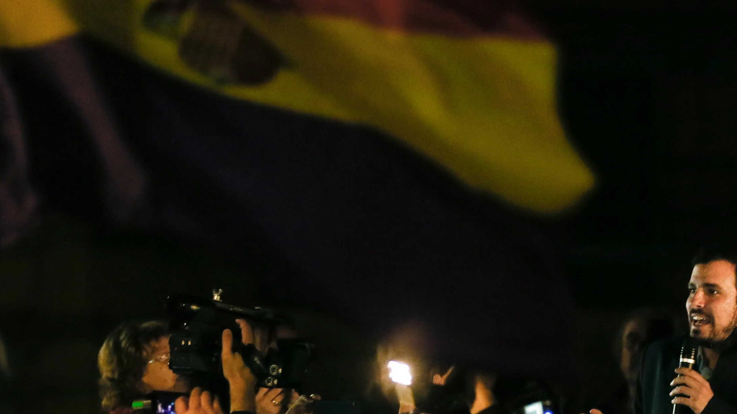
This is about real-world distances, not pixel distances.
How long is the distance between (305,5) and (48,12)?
78 centimetres

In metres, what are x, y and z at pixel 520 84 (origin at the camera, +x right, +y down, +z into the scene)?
(0.43, -0.35, 7.87)

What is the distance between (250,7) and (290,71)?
221 mm

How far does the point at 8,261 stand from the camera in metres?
20.8

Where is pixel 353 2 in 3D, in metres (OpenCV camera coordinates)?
(-0.04, -0.57, 7.60)

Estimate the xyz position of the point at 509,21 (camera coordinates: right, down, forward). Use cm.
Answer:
(40, -53, 784)

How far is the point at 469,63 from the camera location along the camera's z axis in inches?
305

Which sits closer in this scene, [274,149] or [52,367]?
[274,149]

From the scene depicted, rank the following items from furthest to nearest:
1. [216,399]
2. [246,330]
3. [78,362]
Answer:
1. [78,362]
2. [246,330]
3. [216,399]

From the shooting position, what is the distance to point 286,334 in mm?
10486

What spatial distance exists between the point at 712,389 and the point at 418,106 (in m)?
1.28

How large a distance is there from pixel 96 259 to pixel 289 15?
517 inches

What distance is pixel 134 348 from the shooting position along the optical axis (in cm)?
952

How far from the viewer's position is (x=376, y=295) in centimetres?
727

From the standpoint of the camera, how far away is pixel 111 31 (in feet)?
24.1

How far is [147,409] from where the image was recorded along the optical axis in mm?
8220

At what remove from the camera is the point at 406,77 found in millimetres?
7620

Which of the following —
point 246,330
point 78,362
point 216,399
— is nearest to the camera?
point 216,399

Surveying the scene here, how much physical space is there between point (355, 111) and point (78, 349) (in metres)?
12.9

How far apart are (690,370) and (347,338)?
1190cm

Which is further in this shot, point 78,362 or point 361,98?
point 78,362

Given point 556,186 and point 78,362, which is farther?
point 78,362

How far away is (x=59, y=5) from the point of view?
23.7ft
